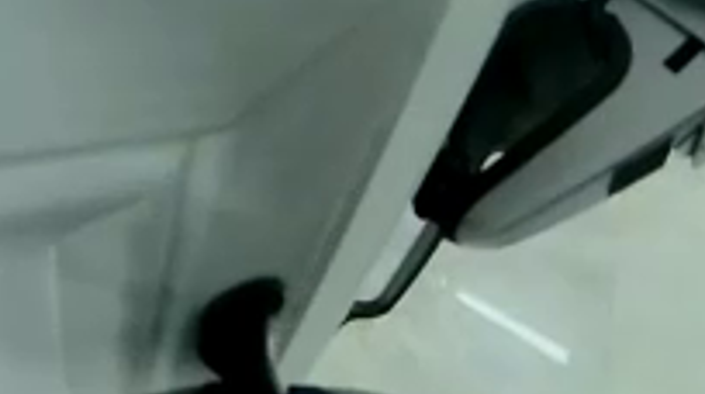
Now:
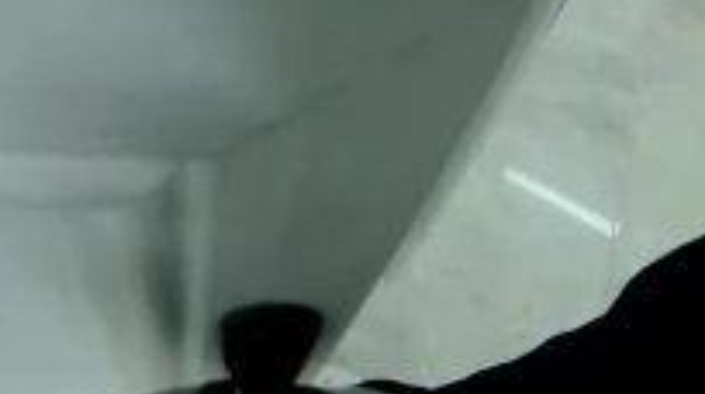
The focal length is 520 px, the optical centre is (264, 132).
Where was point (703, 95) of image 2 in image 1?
[676, 241]
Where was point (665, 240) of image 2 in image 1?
out of view
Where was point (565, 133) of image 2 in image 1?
[544, 285]
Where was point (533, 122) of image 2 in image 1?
[513, 273]
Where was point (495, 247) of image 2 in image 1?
out of view
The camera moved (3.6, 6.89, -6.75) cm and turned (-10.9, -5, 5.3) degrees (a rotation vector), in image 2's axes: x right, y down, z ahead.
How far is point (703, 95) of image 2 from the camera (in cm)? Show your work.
In image 1: (676, 241)
Lens distortion: too large to triangulate
Depth ≈ 115.7 cm
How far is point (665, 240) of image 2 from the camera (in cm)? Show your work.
In image 1: out of view, so can't triangulate
Depth ≈ 86.8 cm
